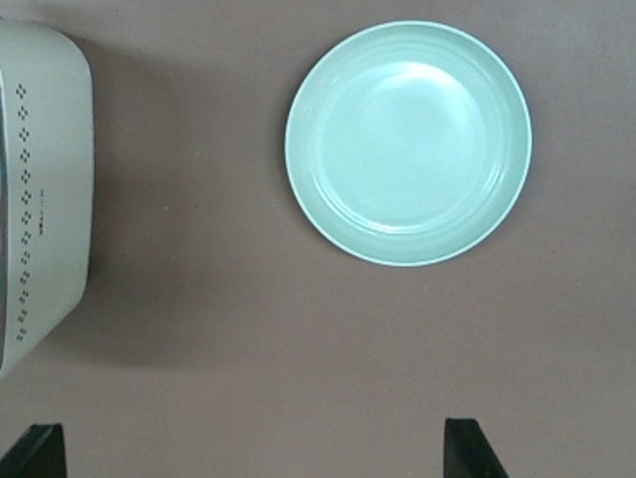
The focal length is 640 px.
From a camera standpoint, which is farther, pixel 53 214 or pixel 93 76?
pixel 93 76

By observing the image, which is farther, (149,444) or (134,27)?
(149,444)

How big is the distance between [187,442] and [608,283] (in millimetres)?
407

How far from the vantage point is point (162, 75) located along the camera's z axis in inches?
20.46

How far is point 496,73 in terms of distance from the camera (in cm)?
51.0

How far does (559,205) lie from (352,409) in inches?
10.16

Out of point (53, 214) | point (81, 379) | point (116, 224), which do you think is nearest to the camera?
point (53, 214)

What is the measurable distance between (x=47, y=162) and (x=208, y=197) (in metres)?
0.155

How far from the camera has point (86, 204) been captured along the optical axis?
0.507 metres

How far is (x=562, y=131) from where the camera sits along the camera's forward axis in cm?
53.9

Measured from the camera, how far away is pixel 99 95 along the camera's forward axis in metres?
0.522

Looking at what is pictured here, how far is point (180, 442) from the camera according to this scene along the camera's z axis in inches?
23.78

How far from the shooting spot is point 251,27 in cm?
51.2

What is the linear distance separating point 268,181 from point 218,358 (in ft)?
0.551

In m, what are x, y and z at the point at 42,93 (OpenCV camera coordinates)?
(-0.181, -0.095, 0.407)

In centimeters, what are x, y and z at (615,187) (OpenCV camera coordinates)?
(25.4, -4.4, 55.2)

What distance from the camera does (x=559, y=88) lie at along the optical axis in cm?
52.9

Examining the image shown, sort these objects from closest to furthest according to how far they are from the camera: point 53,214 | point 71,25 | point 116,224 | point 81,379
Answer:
point 53,214 → point 71,25 → point 116,224 → point 81,379

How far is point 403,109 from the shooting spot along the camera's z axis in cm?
52.4

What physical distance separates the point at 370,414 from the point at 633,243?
27.7 centimetres

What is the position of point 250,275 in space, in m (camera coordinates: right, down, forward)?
(-0.060, 0.031, 0.564)

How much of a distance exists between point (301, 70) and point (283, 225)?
0.435 feet

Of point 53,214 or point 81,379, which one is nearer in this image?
point 53,214
